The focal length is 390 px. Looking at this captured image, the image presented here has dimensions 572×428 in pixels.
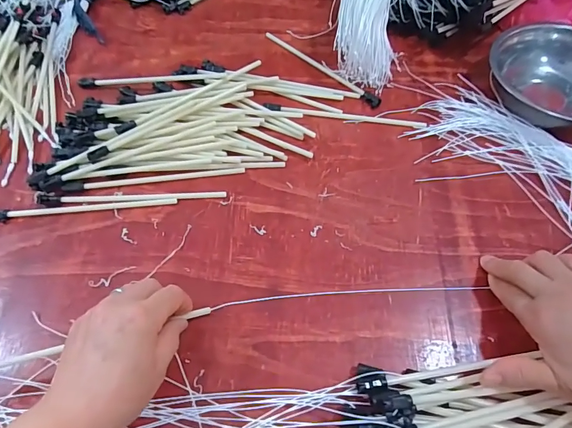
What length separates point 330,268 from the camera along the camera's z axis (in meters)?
0.386

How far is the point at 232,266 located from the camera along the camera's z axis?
389mm

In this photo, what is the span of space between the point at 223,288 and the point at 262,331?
2.23 inches

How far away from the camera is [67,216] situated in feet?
1.377

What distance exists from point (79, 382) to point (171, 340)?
75 mm

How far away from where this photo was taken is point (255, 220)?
0.412 m

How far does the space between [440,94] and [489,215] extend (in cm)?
16.8

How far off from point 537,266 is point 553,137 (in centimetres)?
19.9

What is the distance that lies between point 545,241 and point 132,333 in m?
0.391

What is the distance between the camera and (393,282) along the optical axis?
375mm

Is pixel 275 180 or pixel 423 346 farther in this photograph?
pixel 275 180

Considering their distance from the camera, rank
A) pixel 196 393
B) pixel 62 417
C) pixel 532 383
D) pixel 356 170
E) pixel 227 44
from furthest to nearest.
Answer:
pixel 227 44
pixel 356 170
pixel 196 393
pixel 532 383
pixel 62 417

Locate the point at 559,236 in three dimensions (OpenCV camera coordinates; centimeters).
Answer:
(27.9, 2.3, 39.9)

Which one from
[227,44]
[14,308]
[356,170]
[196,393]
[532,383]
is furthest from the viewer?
[227,44]

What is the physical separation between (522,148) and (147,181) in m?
0.428

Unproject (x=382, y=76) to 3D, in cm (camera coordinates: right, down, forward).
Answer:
(11.8, -16.7, 47.4)

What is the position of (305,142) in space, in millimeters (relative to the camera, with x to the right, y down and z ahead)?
(23, -85, 465)

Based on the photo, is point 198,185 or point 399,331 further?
point 198,185

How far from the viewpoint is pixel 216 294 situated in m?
0.373

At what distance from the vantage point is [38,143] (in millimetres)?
468

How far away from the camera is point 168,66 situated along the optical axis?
1.769 feet

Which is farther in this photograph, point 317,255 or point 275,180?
point 275,180

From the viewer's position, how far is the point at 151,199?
429mm
